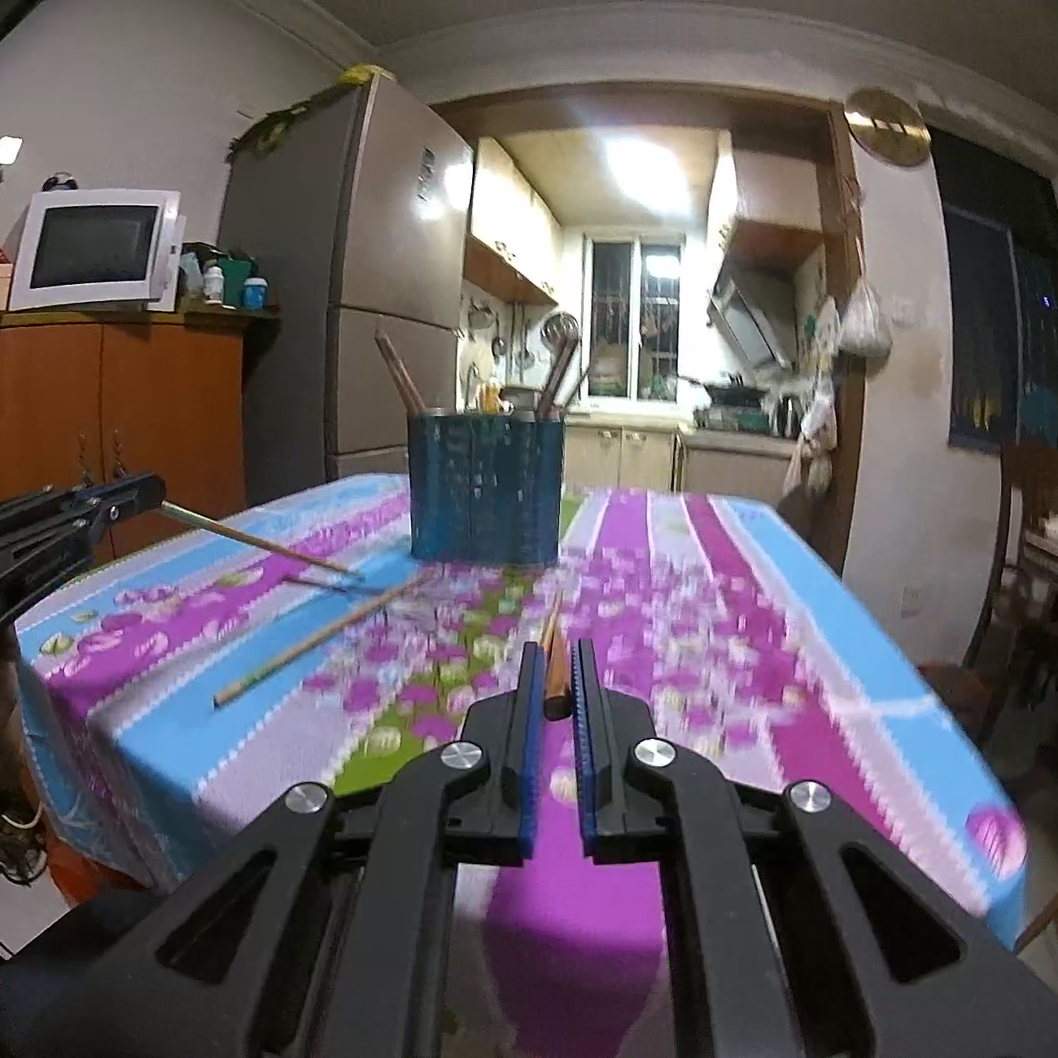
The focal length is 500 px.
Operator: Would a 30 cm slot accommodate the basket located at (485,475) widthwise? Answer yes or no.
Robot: Yes.
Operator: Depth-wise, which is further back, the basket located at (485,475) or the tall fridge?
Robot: The tall fridge.
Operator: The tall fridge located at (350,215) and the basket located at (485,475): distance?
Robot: About 93.3 cm.
